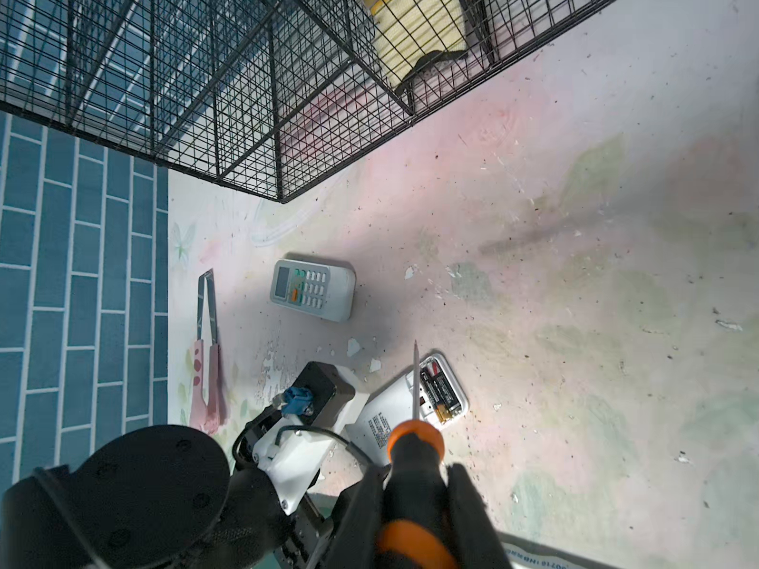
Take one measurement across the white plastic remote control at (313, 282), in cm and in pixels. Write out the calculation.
Real size ~ 5.4 cm
Edge pixels: (308, 313), (317, 264)
Size in the image = sqrt((317 - 308)**2 + (313 - 264)**2) = 50 px
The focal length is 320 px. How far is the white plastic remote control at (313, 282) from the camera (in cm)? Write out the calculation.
Distance from the camera = focal length * real size / size in the image = 320 * 5.4 / 50 = 34.6 cm
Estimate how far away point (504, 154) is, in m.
0.27
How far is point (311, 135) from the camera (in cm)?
41.1
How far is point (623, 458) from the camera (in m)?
0.21
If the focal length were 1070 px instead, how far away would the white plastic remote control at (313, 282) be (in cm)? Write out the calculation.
Distance from the camera = focal length * real size / size in the image = 1070 * 5.4 / 50 = 115.6 cm
